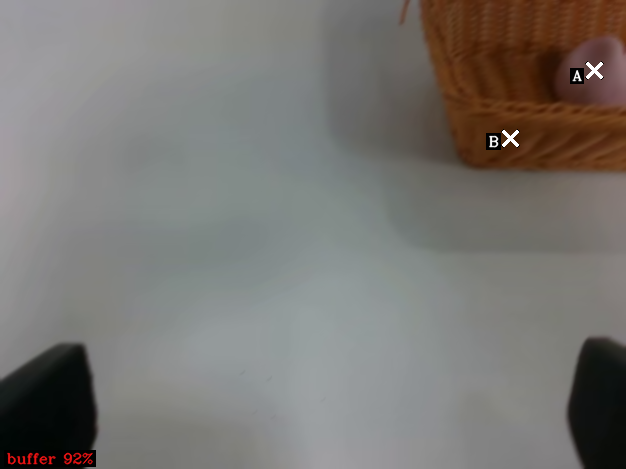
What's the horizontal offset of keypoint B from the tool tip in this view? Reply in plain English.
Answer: Probably 15.3 centimeters to the right.
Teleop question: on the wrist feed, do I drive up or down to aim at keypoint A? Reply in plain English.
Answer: Up in the wrist-cam view.
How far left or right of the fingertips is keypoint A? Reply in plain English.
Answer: Something like 24.5 centimeters to the right.
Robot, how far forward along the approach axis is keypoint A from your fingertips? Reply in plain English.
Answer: 35.6 centimeters along the approach axis.
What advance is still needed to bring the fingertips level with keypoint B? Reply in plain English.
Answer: 29.1 centimeters from the fingertips.
